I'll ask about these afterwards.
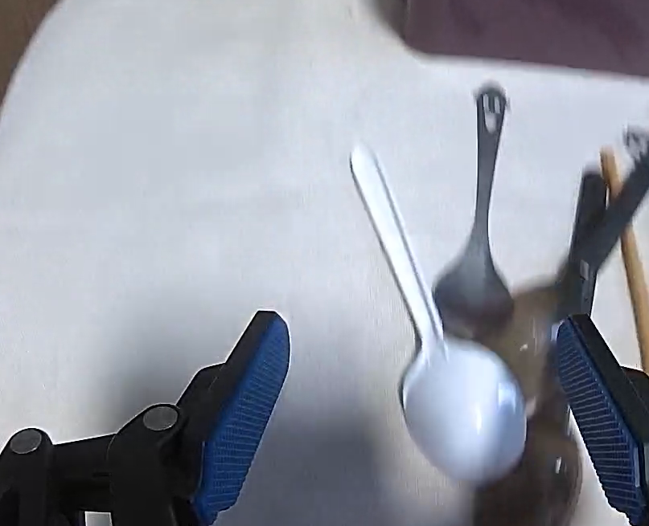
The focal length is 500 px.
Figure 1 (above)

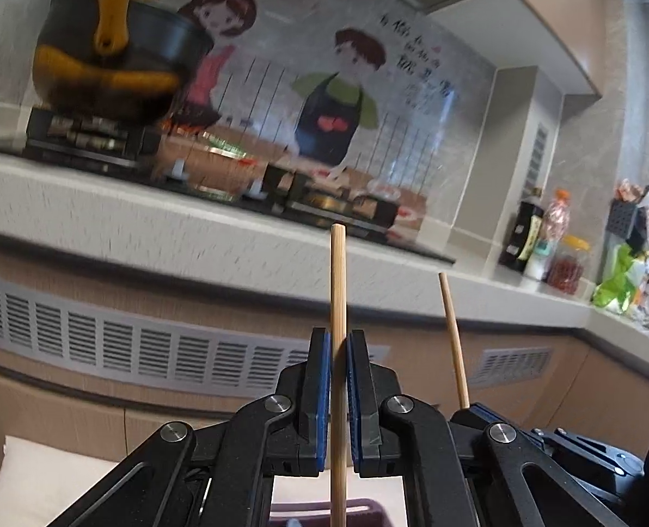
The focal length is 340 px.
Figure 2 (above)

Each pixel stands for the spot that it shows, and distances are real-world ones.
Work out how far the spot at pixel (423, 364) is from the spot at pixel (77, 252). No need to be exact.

408 mm

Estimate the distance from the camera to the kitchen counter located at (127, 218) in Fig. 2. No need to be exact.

215 mm

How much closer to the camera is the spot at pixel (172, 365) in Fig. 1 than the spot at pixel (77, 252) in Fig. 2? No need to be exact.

54 mm

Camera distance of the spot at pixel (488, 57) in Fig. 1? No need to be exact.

227 mm

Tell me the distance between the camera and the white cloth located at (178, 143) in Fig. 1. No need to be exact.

198 mm

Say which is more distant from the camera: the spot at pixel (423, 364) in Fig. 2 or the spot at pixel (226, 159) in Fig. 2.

The spot at pixel (226, 159) in Fig. 2

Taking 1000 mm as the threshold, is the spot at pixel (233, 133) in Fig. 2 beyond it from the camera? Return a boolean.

False

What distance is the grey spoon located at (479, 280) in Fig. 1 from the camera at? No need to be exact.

167 mm

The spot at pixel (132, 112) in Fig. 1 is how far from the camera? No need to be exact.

208 mm

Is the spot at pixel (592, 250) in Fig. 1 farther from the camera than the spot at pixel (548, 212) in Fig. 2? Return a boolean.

False

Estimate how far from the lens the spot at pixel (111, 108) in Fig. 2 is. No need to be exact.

348 mm

